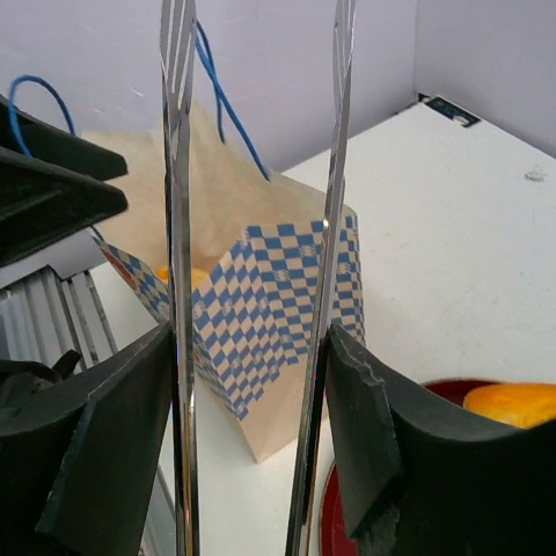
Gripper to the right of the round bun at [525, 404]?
No.
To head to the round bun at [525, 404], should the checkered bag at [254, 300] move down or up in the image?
Down.
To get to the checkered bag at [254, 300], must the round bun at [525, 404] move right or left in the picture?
Left.
